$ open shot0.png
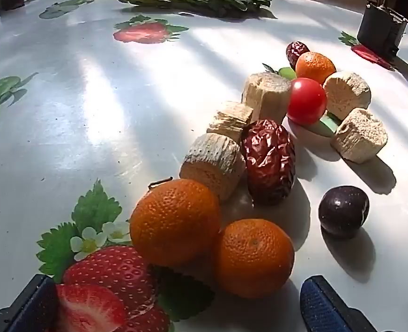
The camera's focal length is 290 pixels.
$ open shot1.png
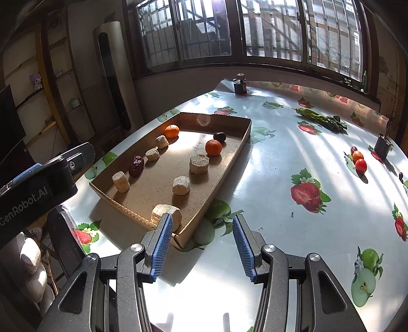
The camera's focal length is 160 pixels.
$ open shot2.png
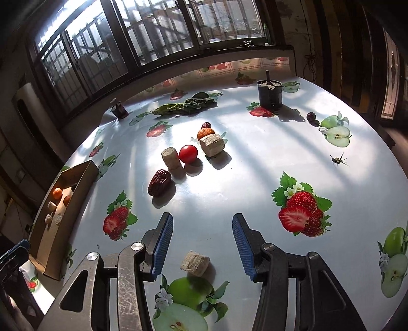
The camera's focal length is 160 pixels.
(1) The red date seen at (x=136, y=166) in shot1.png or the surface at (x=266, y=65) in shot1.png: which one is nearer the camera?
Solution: red date seen at (x=136, y=166) in shot1.png
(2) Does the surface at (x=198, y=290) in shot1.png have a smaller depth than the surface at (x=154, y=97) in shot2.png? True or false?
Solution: True.
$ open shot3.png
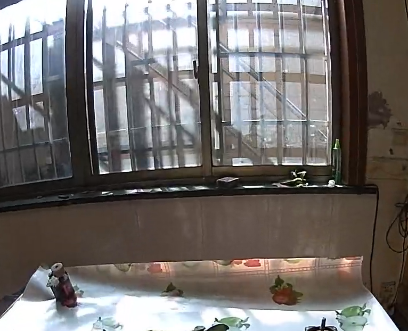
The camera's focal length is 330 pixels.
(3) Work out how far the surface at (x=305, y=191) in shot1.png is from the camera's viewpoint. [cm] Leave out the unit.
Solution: 21.4
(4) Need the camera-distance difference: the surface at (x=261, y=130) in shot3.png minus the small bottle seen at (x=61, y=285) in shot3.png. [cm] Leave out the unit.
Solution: 77.5
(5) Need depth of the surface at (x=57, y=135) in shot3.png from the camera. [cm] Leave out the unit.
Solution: 159.3
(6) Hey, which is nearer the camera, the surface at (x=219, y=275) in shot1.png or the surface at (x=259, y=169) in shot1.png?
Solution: surface at (x=219, y=275) in shot1.png
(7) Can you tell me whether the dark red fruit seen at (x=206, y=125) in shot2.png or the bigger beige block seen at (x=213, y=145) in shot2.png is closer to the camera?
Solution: bigger beige block
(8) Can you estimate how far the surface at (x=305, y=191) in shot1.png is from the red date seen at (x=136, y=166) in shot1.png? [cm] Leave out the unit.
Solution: 29.8
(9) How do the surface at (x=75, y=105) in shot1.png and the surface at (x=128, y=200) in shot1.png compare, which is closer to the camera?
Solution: surface at (x=128, y=200) in shot1.png
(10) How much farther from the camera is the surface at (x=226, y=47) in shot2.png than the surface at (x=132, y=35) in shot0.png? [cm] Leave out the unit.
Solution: 67.3
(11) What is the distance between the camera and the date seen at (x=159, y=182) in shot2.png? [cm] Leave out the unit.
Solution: 22.1
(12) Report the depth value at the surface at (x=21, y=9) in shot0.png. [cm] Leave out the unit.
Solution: 37.5
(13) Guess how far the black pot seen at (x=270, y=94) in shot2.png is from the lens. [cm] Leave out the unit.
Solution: 29.3
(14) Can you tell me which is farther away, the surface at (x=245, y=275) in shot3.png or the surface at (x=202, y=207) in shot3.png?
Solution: surface at (x=202, y=207) in shot3.png
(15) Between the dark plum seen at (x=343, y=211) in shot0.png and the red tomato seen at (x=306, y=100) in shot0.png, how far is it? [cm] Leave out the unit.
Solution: 7.6
